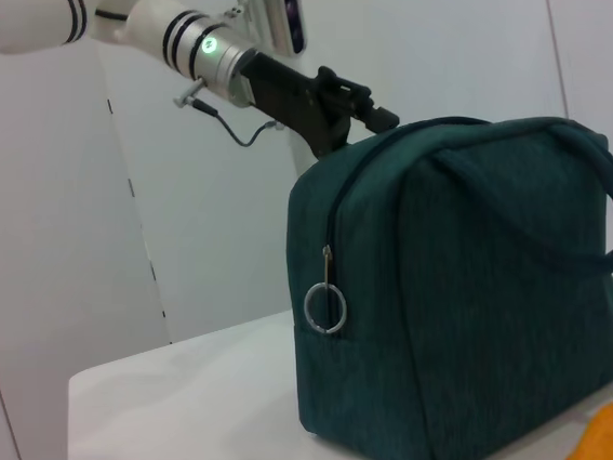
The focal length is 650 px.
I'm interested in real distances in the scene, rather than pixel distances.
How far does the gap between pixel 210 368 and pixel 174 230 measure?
70.9cm

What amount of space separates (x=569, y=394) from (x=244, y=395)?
28.8cm

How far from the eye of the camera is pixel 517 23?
720mm

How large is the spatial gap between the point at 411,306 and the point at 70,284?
114.4 cm

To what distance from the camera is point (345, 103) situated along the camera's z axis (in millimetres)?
558

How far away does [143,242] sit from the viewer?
136.8cm

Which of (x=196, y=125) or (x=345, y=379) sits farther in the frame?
(x=196, y=125)

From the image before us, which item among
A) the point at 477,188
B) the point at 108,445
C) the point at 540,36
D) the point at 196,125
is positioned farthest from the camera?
the point at 196,125

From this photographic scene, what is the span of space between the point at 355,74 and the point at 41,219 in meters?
0.73

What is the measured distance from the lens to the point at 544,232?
41.7 cm

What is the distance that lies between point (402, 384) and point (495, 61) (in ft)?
1.62

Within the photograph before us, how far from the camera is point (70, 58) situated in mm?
1302

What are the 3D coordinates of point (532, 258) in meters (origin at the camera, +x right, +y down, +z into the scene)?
(0.143, 0.018, 0.416)

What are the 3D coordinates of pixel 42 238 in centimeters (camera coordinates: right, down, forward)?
(-54.4, 1.8, 136.0)

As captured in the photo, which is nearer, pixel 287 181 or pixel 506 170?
pixel 506 170

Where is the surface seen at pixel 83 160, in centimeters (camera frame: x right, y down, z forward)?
(-45.3, -14.1, 134.2)

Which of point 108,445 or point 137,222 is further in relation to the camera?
point 137,222

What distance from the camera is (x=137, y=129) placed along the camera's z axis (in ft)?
4.36

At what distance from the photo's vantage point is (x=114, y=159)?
1343 mm

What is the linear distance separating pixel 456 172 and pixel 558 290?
120 mm

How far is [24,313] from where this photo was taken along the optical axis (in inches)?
53.92

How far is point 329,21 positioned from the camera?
1.09 m

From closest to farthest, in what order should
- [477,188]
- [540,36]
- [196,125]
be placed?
[477,188] < [540,36] < [196,125]
